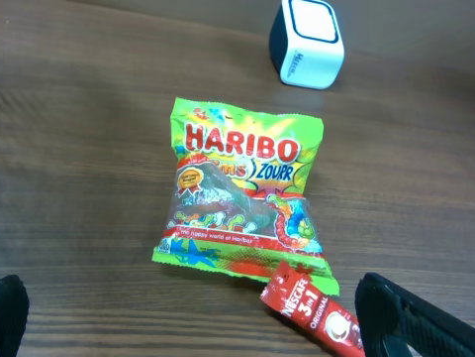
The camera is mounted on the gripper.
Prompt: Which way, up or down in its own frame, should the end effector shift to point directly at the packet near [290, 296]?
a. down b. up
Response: a

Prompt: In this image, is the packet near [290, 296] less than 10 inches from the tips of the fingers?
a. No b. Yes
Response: b

